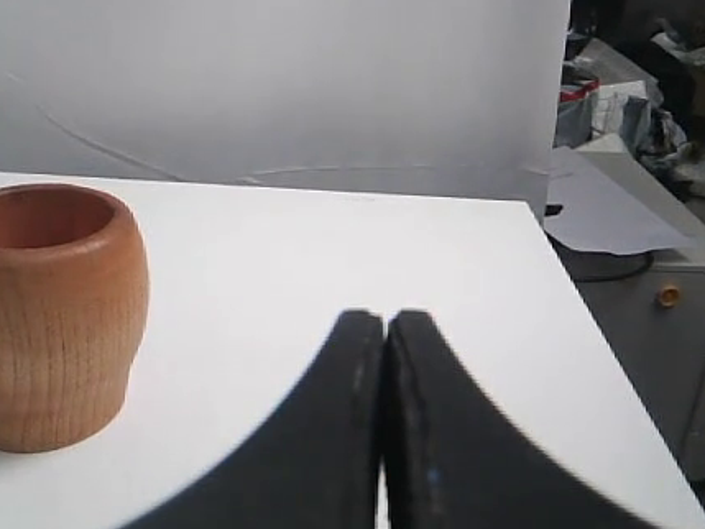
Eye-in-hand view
<question>Which one's nearer, pixel x=313, y=326 or pixel x=18, y=363?</question>
<answer>pixel x=18, y=363</answer>
<question>Estimate how far from the lens pixel x=68, y=55 is.</question>
<answer>73.9 cm</answer>
<question>Which has the lower depth value, pixel x=166, y=15 or the mortar at x=35, y=312?</question>
<answer>the mortar at x=35, y=312</answer>
<question>Pixel x=691, y=68 and pixel x=28, y=475: which one is nearer to the camera?</question>
<answer>pixel x=28, y=475</answer>
<question>Camera-to-pixel x=681, y=477 range?</question>
<answer>43.6 cm</answer>
<question>Distance of pixel x=68, y=55 relative to the mortar at x=35, y=312?</question>
<answer>43.9 cm</answer>
<question>Distance, pixel x=313, y=326 to pixel x=18, y=363?</question>
<answer>20.2 cm</answer>
